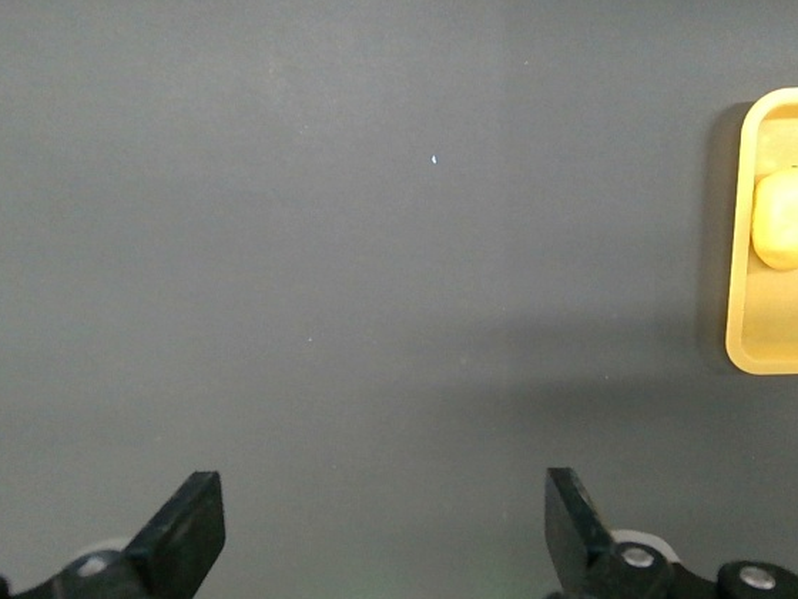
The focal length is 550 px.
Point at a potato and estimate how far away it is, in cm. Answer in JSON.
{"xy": [790, 217], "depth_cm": 48.2}
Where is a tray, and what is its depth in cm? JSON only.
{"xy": [741, 234], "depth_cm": 51.3}
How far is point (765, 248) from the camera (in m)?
0.501
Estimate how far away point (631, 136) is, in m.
0.514
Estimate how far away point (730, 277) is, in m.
0.527
